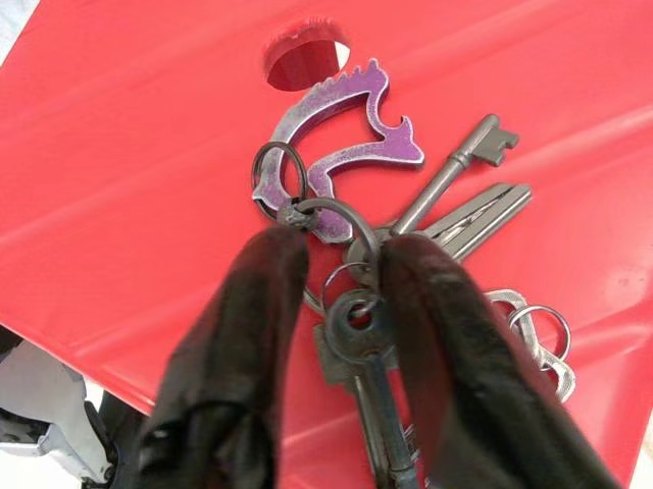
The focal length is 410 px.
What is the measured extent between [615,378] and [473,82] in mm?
91

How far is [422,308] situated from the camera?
70mm

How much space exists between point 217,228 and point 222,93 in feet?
0.164

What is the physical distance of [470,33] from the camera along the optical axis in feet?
0.421

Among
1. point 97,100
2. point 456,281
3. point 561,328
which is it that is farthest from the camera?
point 97,100

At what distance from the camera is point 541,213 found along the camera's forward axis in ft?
0.373

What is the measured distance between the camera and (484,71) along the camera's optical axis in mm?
125

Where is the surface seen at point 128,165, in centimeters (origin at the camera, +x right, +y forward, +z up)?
(-6.7, 14.2, 2.6)

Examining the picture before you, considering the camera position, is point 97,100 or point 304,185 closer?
point 304,185

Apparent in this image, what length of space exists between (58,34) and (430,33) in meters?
0.148

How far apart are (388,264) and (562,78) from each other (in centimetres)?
7.9

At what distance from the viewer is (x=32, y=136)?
155mm

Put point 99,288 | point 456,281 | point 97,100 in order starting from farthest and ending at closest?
point 97,100
point 99,288
point 456,281

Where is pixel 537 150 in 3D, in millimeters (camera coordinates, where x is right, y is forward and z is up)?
(62, 117, 26)

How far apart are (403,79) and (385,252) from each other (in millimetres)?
60

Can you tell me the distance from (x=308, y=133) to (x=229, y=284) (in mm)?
69

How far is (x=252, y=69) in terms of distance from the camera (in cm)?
14.3

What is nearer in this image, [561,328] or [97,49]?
[561,328]

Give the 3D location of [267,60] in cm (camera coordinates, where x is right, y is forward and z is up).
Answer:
(-1.9, 14.5, 6.4)

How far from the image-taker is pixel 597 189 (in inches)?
4.41

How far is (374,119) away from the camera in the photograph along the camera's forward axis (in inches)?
4.84

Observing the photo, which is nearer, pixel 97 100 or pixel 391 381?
pixel 391 381

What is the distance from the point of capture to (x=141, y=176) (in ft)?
0.457
